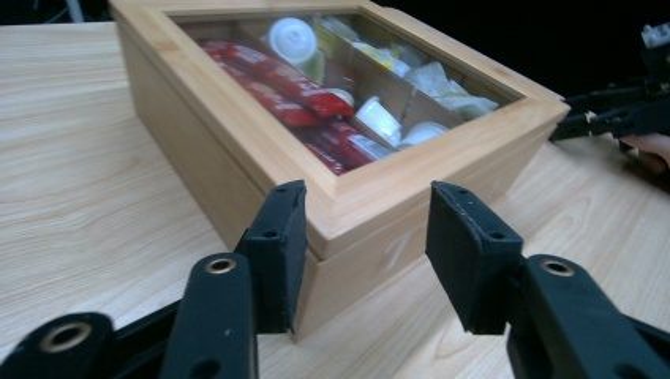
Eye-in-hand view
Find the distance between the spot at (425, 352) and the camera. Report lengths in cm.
18.7

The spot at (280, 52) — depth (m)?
0.271

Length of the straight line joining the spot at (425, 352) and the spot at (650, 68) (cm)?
36.8

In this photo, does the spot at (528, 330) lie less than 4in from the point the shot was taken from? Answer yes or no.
yes

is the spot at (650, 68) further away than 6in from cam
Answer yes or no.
yes

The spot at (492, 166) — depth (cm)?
20.1

